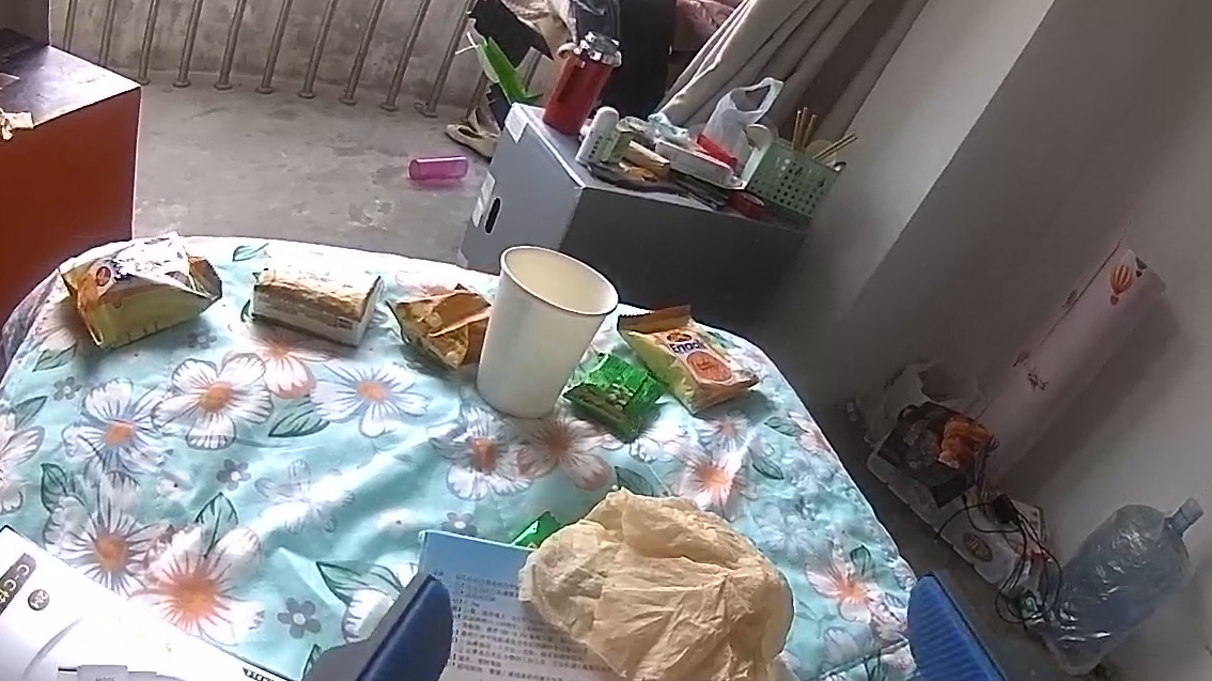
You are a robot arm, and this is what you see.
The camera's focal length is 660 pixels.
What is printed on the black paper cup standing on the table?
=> The cup standing on the table is plain white, not black.
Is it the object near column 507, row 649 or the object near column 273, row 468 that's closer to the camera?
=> The object near column 507, row 649, it seems.
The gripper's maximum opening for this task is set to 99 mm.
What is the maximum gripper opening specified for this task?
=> 99 mm
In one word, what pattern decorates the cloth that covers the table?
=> Floral
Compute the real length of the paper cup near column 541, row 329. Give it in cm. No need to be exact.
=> I make the paper cup near column 541, row 329 about 10 cm.
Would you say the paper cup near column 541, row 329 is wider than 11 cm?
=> No.
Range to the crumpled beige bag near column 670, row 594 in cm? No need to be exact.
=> Maybe 24 cm.
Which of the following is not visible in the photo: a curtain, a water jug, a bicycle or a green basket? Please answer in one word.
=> Bicycle
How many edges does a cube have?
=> A cube has twelve edges.
